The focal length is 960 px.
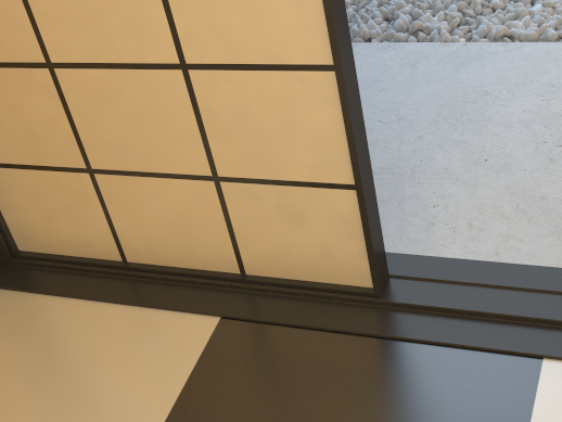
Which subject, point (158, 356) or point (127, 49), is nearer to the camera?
point (127, 49)

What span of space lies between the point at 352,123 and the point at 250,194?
313 millimetres

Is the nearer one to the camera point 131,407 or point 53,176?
point 131,407

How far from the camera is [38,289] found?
2211 mm

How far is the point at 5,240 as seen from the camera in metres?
2.27

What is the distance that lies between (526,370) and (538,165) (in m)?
0.82

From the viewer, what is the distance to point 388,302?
76.4 inches

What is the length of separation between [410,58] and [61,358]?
1521mm

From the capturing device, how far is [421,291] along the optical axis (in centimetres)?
195

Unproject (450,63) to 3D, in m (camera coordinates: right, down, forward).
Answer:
(0.51, -0.45, 2.92)

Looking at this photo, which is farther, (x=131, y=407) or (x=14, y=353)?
(x=14, y=353)

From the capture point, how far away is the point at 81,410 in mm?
1891

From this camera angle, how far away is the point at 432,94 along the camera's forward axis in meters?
2.80

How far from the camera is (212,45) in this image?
1715 millimetres

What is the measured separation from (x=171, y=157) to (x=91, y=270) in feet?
1.43

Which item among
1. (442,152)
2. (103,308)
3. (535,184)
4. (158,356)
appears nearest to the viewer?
(158,356)

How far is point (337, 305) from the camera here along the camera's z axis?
198cm

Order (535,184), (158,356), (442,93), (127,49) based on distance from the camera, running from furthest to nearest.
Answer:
(442,93) → (535,184) → (158,356) → (127,49)

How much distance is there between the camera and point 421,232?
2329mm

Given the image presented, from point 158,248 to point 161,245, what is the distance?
0.01 metres

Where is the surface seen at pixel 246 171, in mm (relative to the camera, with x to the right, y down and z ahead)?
(-68, -77, 1885)

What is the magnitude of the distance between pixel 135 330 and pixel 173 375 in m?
0.18

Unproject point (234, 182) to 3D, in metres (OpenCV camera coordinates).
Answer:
(-0.09, -0.06, 1.91)
